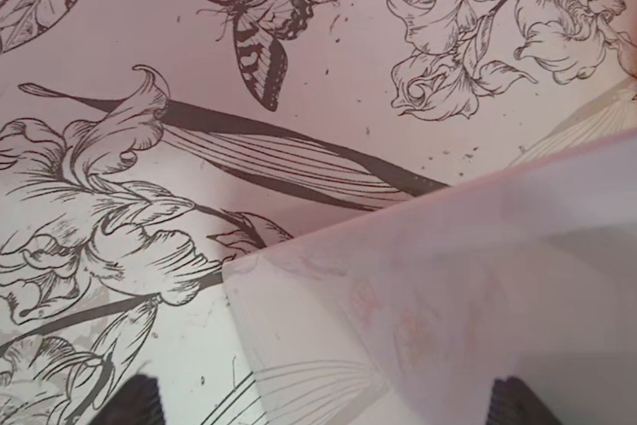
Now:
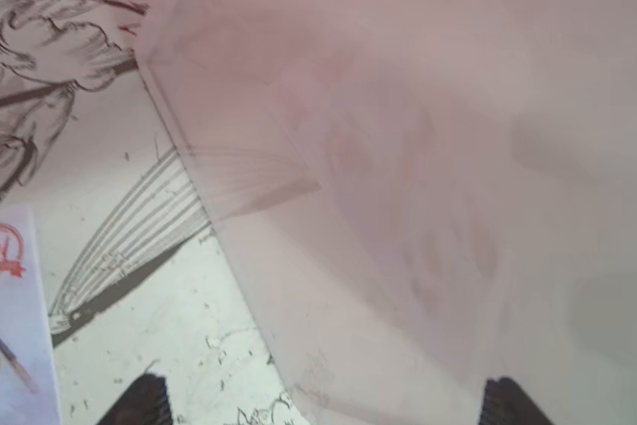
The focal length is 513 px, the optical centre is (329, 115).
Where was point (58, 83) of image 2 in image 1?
[143, 296]
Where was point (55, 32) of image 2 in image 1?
[145, 239]
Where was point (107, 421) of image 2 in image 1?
on the gripper
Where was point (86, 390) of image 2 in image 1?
out of view
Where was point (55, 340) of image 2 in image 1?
out of view
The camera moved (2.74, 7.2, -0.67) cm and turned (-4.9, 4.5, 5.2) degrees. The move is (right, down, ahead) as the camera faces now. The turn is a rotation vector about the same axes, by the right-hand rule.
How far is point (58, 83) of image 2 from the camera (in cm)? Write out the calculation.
Match in image 1: (143, 296)
Lens distortion: small, but non-square pixels can throw off triangulation
Depth ≈ 21.8 cm
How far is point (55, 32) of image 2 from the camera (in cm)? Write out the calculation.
Match in image 1: (145, 239)
Lens distortion: small, but non-square pixels can throw off triangulation
Depth ≈ 22.2 cm
